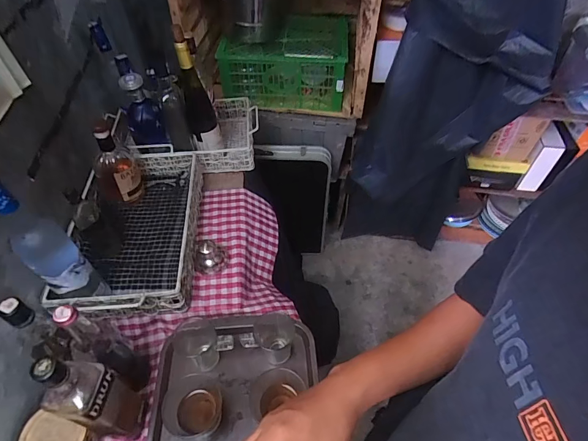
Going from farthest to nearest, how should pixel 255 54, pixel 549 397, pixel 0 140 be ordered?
pixel 255 54 > pixel 0 140 > pixel 549 397

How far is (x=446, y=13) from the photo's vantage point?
951 mm

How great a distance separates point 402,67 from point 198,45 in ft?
2.195

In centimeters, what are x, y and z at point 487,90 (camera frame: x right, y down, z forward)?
(60.8, -40.8, 113.5)

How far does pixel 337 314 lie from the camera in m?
1.544

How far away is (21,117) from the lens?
2.112ft

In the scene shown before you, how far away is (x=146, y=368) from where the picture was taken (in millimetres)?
728

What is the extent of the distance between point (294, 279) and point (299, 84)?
2.697ft

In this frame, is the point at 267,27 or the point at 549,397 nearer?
the point at 549,397

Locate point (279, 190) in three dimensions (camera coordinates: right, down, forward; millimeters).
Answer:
(-54, -111, 1352)

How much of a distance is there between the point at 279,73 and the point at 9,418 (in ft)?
3.532

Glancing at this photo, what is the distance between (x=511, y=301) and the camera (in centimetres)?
25.3

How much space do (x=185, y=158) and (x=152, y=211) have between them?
0.161 m

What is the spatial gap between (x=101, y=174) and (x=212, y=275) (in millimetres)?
361

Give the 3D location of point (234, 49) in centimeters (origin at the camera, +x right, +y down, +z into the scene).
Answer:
(-18.7, -53.5, 113.4)

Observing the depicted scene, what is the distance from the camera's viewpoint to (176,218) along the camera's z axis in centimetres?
89.0

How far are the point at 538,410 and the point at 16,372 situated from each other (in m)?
0.717

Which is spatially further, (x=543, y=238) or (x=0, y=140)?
(x=0, y=140)

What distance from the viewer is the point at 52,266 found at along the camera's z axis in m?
0.608

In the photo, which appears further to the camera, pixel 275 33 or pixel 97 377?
pixel 275 33

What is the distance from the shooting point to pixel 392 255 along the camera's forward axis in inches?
67.58

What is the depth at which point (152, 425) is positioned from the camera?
0.644 meters

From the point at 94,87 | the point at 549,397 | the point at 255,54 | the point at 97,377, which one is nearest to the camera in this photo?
the point at 549,397
